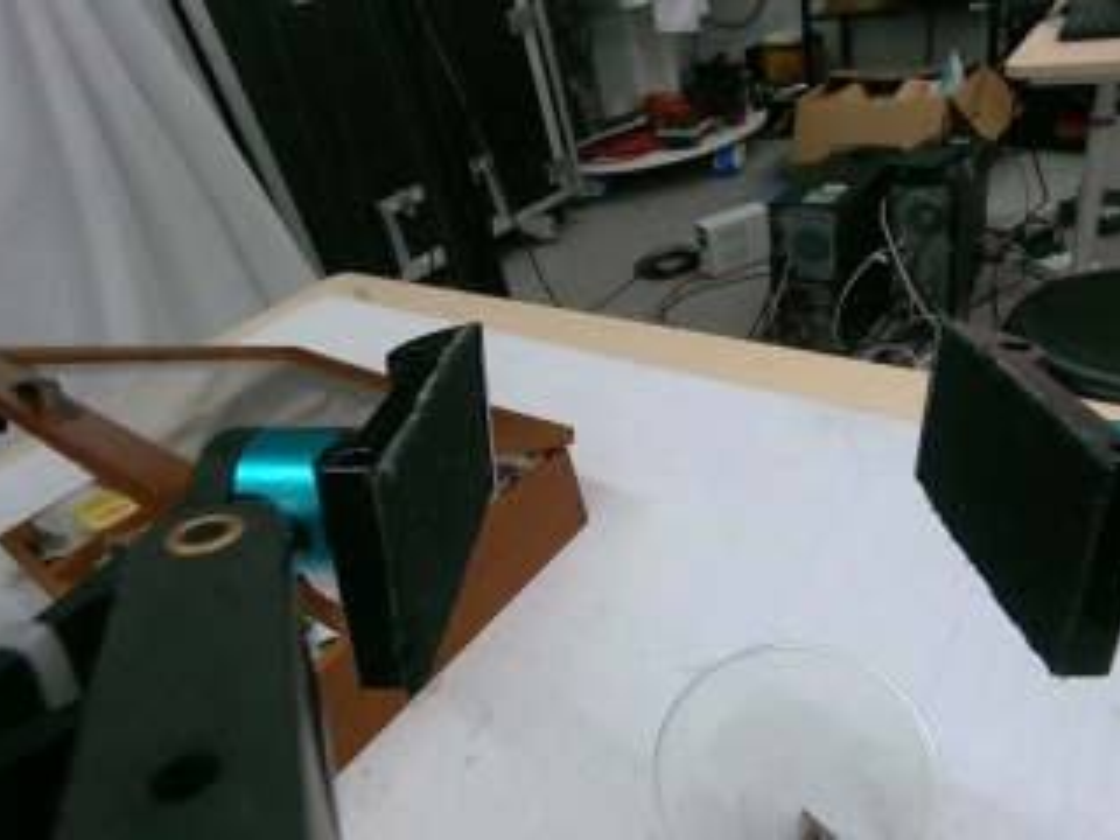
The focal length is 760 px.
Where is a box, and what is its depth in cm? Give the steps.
Pixel: (876, 106)
Edge pixels: (794, 121), (1013, 92)
Apparent span = sqrt((1013 - 794)^2 + (121 - 92)^2) = 221 px
Actual span: about 70.0 cm
Distance from the camera = focal length * actual span / apparent span = 760 * 70.0 / 221 = 240.7 cm
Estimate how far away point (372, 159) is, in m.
2.024
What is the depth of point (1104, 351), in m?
0.838
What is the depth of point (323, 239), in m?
2.104
